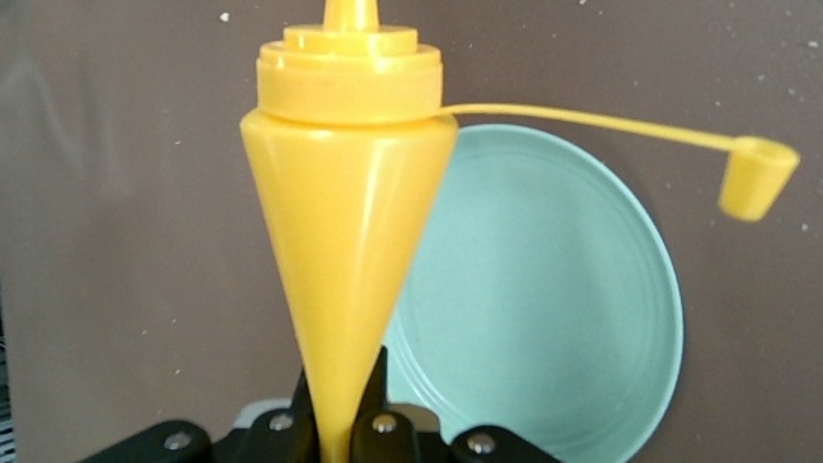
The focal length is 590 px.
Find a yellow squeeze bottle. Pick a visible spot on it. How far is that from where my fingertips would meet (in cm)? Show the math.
Where the fingertips would meet: pixel (351, 380), depth ≈ 16.4 cm
Yellow squeeze bottle: pixel (347, 135), depth ≈ 10.7 cm
Ahead = object depth − fingertip depth = 10.7 − 16.4 = -5.7 cm
Right of the fingertips ≈ 0.3 cm
Down from the fingertips ≈ -6.6 cm
Total distance = √(ahead² + right² + down²) = √((-5.7)² + 0.3² + (-6.6)²) = 8.7 cm
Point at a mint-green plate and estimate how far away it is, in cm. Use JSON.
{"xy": [534, 324], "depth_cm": 32.8}
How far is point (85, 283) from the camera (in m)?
0.625
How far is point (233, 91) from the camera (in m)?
0.488
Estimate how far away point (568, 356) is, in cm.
31.6
